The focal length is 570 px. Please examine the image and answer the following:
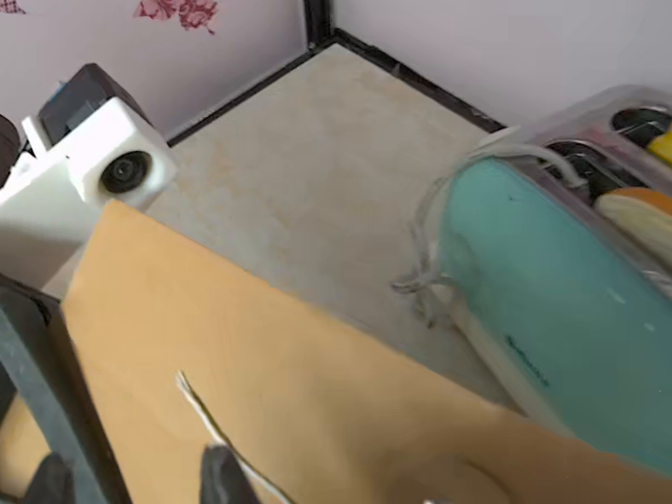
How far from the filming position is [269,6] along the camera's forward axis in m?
0.847

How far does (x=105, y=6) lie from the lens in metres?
0.657

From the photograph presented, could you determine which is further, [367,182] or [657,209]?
[367,182]

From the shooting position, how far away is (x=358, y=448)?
138mm

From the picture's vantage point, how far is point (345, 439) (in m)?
0.139

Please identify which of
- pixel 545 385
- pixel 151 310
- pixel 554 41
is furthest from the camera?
pixel 554 41

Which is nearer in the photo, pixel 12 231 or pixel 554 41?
pixel 12 231

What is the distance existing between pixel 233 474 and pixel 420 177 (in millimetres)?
662

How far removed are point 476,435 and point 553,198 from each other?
35.9 centimetres

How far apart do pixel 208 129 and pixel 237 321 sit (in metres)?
0.692

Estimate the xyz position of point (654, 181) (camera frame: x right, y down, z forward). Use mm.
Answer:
(196, -50, 470)

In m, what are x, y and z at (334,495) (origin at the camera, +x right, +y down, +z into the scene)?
(-0.003, 0.047, 0.138)

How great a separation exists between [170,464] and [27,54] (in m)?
0.634

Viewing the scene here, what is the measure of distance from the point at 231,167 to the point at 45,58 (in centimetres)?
28.0

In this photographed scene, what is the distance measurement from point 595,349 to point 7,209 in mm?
424

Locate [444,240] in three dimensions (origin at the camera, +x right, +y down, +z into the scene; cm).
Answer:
(9.1, -1.4, 60.1)

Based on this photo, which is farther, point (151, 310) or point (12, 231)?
point (12, 231)

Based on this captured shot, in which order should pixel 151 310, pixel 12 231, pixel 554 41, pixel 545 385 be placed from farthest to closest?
pixel 554 41
pixel 545 385
pixel 12 231
pixel 151 310

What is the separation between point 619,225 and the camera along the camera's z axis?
0.455 meters

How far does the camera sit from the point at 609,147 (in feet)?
1.593

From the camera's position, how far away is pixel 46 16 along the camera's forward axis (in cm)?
60.9

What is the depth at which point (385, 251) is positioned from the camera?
0.678 meters

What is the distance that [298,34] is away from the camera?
3.021 ft
